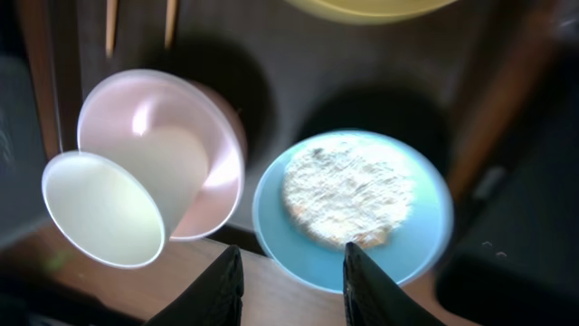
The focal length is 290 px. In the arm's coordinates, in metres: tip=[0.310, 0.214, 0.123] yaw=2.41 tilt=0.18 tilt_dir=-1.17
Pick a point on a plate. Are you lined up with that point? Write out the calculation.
Plate: at (404, 257)
Where the gripper would land: (316, 152)
Offset right in the image ≈ 0.063 m
Offset up in the image ≈ -0.061 m
Image right, in the arm's axes = (cos(yaw), sin(yaw)) = (cos(2.41), sin(2.41)) = (-0.744, 0.668)
Image up, in the arm's axes = (-sin(yaw), cos(yaw)) = (-0.668, -0.744)
Move = offset right × image right + offset up × image up = 0.063 × (-0.744, 0.668) + (-0.061) × (-0.668, -0.744) = (-0.006, 0.087) m
Target = tip + move = (0.310, 0.214) + (-0.006, 0.087) = (0.304, 0.301) m
Distance to move = √((-0.006)² + 0.087²) = 0.087 m
Lined up (within 0.02 m)? 0.087 ≥ 0.02, so no
